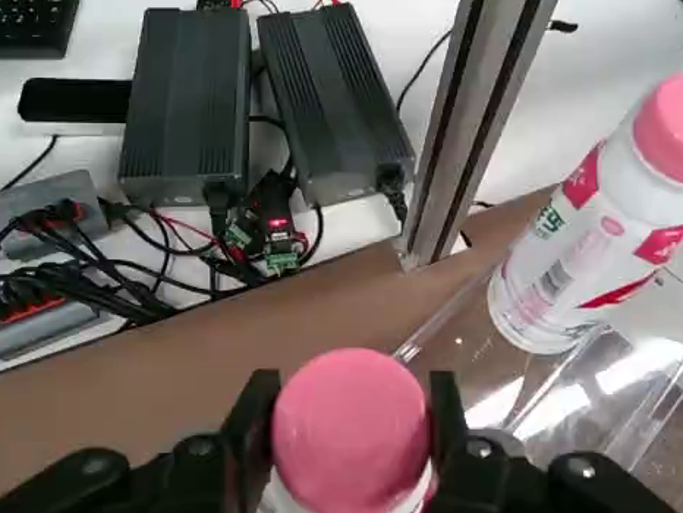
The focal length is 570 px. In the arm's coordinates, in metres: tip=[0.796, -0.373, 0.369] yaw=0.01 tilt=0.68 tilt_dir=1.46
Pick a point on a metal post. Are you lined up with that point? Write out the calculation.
Metal post: at (503, 31)
Spot straight below the gripper: (356, 399)
Offset right in the image ≈ 0.073 m
Offset up in the image ≈ 0.204 m
Image right, in the arm's axes = (cos(yaw), sin(yaw)) = (cos(0.01), sin(0.01)) = (1.000, 0.010)
Image up, in the arm's axes = (-sin(yaw), cos(yaw)) = (-0.010, 1.000)
Move = offset right × image right + offset up × image up = 0.073 × (1.000, 0.010) + 0.204 × (-0.010, 1.000) = (0.071, 0.205) m
Target = tip + move = (0.796, -0.373) + (0.071, 0.205) = (0.867, -0.168) m
Length of the move = √(0.071² + 0.205²) = 0.217 m
Lined up (within 0.02 m)? 0.217 ≥ 0.02, so no
